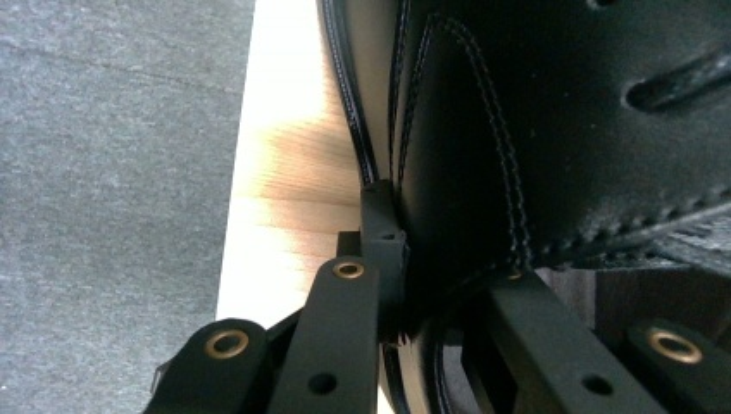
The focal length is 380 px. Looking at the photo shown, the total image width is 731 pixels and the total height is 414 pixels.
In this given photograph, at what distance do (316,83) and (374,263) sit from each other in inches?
3.59

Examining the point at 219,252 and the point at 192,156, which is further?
the point at 219,252

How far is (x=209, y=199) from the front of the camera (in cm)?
81.9

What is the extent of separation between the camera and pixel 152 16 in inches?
27.95

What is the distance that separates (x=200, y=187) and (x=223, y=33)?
31.9 centimetres

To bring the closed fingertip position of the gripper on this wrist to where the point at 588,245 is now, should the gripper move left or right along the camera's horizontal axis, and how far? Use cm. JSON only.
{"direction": "right", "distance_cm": 2.4}

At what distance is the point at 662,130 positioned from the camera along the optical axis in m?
0.05

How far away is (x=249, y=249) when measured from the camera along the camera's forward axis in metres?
0.16

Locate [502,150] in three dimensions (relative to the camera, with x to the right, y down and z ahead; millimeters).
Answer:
(23, -10, 64)

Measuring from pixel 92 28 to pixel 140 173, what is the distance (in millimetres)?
282

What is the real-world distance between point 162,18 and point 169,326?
0.67 meters

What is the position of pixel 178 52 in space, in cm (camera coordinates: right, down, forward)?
(-37.0, -30.6, 73.5)

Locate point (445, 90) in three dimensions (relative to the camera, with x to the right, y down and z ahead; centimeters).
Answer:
(1.6, -2.3, 7.3)

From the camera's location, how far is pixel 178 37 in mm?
727

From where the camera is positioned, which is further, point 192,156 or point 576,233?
point 192,156

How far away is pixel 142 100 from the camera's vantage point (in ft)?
2.46

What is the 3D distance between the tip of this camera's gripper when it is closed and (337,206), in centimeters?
5.5

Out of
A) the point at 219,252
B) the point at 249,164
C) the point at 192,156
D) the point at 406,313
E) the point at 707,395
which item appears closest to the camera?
the point at 707,395

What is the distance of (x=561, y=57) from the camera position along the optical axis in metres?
0.06

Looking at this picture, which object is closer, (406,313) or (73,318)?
(406,313)

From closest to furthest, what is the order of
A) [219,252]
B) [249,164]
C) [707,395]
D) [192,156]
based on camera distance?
1. [707,395]
2. [249,164]
3. [192,156]
4. [219,252]

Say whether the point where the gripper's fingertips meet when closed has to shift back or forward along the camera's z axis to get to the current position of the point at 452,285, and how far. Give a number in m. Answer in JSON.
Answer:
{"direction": "back", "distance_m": 0.038}

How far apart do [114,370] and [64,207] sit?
0.40m

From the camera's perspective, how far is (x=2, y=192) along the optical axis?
2.482 feet

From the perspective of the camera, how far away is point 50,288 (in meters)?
0.82

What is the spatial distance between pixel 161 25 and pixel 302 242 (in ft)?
2.48

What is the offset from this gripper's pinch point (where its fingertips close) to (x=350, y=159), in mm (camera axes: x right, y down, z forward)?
(-16, -22, 47)
